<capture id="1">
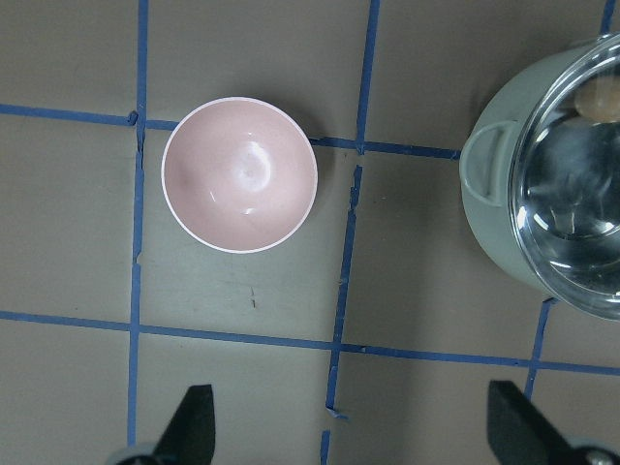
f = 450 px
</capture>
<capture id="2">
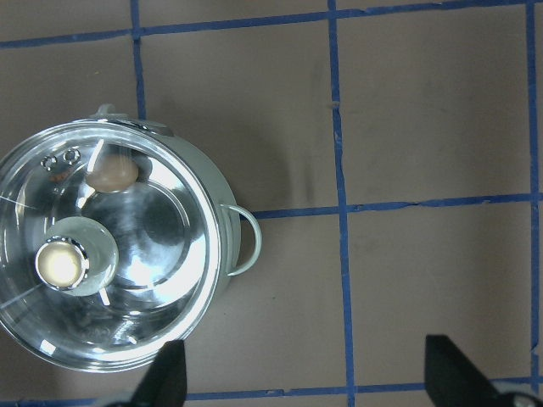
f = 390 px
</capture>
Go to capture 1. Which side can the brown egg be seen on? right
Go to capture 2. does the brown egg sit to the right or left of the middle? left
